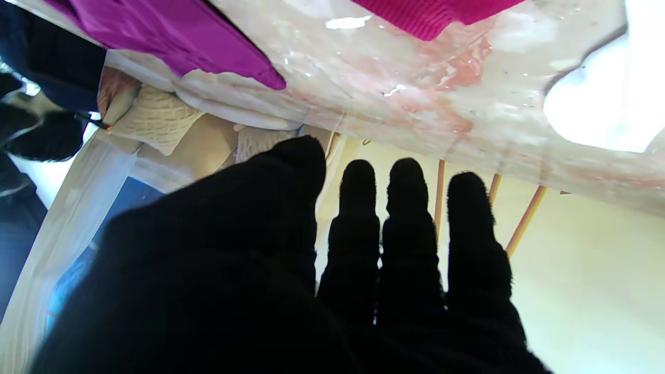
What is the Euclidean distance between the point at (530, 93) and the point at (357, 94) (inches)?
Estimated: 5.9 in.

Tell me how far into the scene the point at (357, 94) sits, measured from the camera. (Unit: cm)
Around 28.5 cm.

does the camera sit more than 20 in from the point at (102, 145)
Yes

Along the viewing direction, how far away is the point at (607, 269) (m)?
Looks like 0.380 m.

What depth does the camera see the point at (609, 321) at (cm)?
It's roughly 37.0 cm from the lens.

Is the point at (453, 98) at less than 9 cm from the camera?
No

